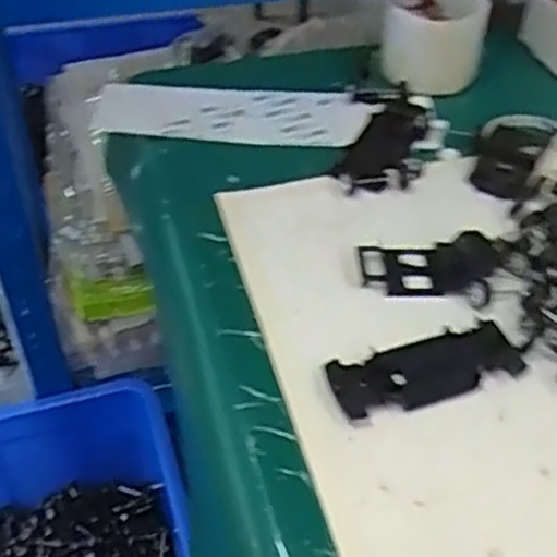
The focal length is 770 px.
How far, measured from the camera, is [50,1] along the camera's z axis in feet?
2.19

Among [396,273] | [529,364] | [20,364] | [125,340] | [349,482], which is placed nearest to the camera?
[349,482]

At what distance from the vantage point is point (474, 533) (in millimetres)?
410

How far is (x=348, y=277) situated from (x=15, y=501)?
0.77 metres

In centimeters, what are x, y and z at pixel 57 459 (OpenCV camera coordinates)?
(-30.7, 25.1, 106.3)

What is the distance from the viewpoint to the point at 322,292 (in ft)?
1.72

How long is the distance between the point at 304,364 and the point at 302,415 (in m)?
0.04

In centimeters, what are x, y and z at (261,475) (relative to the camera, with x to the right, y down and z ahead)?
(-1.0, 11.2, 43.4)

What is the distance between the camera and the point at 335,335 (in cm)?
49.3

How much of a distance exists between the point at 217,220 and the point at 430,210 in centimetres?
16.6

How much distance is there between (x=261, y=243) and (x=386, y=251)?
0.298ft

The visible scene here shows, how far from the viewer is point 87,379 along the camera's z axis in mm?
1033

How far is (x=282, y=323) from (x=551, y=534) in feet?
0.66

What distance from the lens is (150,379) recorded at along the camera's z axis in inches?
42.12

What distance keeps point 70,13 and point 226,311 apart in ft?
1.11

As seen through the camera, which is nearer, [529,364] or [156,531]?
[529,364]

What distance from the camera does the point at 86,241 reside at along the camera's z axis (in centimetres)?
86.9

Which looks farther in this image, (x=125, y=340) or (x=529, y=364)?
(x=125, y=340)

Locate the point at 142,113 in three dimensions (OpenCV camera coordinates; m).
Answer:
(-0.117, -0.141, 0.661)

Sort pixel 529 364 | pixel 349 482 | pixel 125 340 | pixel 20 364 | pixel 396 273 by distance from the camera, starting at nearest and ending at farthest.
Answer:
pixel 349 482 < pixel 529 364 < pixel 396 273 < pixel 125 340 < pixel 20 364

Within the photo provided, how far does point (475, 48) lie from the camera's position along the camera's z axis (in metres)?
0.70

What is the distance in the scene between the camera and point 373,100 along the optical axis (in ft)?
2.26

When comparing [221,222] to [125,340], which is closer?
[221,222]
